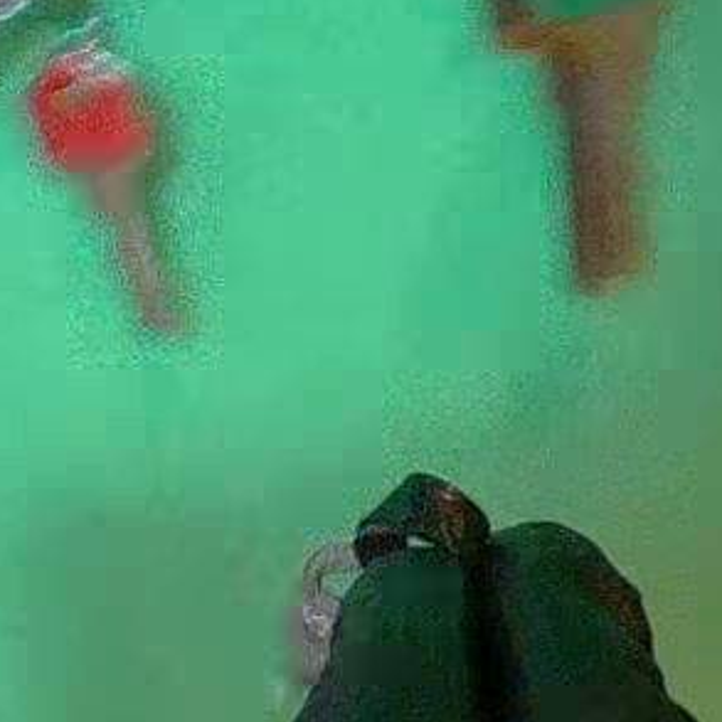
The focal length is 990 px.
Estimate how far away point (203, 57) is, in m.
0.129
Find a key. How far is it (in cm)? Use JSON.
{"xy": [82, 99], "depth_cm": 13.6}
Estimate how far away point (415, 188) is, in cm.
12.5
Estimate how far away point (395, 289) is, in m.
0.135
